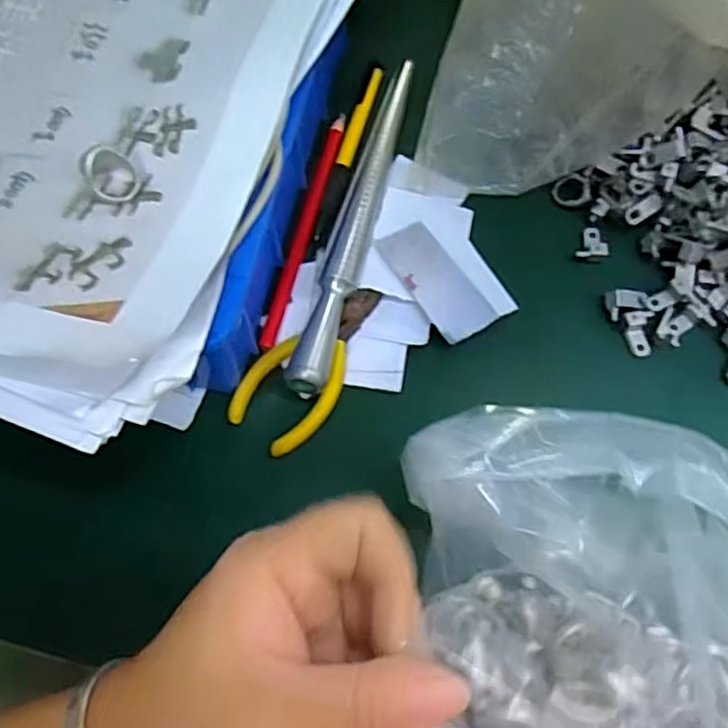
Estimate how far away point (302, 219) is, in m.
0.40
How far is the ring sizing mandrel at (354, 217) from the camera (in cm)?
39.1
